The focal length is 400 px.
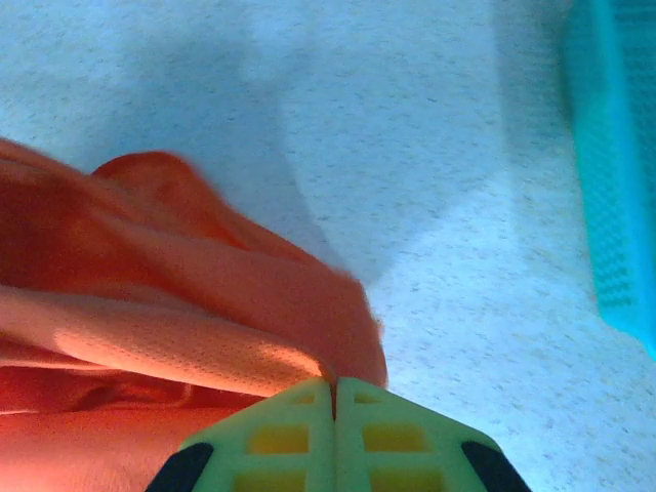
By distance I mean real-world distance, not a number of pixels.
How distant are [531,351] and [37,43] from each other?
0.578m

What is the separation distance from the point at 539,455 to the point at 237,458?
0.343 m

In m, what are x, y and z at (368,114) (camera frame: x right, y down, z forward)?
(0.038, -0.131, 0.387)

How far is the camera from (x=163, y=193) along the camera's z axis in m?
0.362

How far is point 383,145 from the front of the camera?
0.380 metres

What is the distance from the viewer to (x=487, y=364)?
1.097 feet

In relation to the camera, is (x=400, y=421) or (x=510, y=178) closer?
(x=400, y=421)

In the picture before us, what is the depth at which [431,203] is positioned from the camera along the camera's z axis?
1.199 feet

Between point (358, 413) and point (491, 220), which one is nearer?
point (358, 413)

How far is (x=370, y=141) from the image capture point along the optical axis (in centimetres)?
38.1

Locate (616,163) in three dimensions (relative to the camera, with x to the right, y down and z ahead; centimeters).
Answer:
(19.2, -5.8, 26.6)

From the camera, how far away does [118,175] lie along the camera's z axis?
0.373 m

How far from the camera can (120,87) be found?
16.09 inches

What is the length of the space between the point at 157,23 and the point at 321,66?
0.608 feet

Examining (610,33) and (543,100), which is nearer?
(610,33)

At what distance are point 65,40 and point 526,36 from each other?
1.573 ft

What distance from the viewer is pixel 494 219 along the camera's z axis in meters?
0.359
